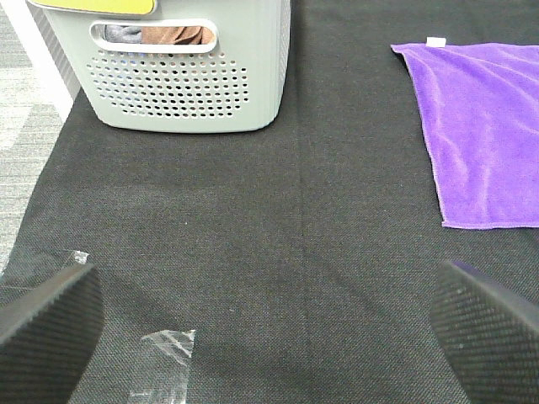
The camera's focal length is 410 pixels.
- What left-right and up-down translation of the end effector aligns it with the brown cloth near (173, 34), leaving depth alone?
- 84 mm to the left; 64 mm up
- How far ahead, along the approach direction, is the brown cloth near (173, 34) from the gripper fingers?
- 313 mm
